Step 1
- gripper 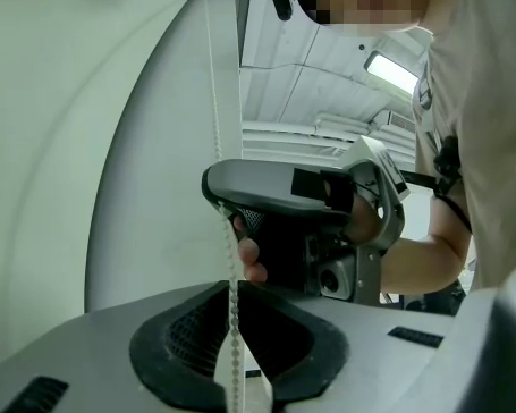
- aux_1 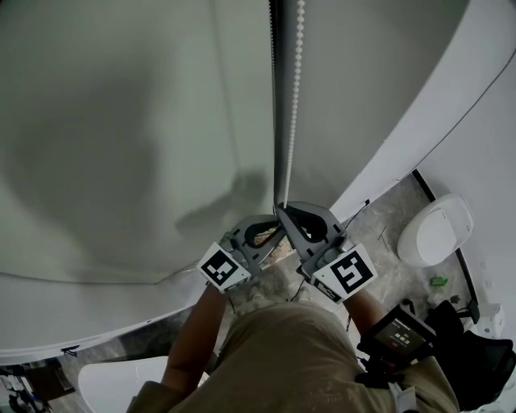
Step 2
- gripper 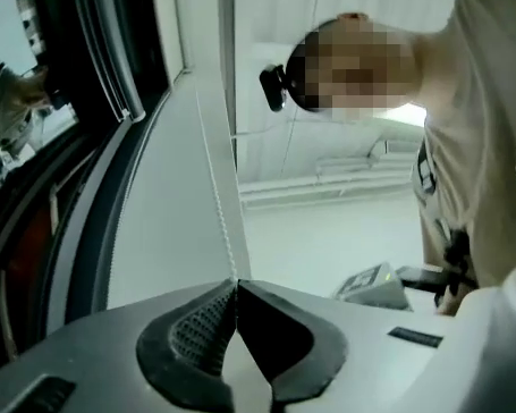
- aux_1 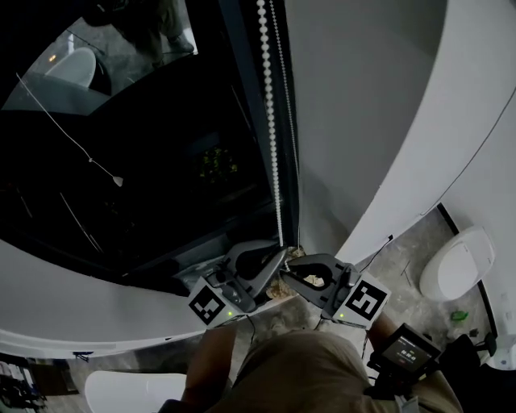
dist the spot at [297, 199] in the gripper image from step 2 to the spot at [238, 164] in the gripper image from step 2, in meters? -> 0.90 m
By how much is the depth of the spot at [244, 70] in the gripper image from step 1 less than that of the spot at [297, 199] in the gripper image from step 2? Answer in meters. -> 0.97 m
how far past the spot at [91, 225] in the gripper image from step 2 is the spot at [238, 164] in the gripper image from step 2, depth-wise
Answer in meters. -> 1.65 m
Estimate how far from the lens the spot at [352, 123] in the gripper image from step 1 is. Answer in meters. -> 2.01 m
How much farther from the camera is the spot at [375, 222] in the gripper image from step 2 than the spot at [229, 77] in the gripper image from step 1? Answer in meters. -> 1.90 m
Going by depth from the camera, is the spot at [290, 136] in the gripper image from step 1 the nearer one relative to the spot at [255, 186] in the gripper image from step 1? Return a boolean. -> false
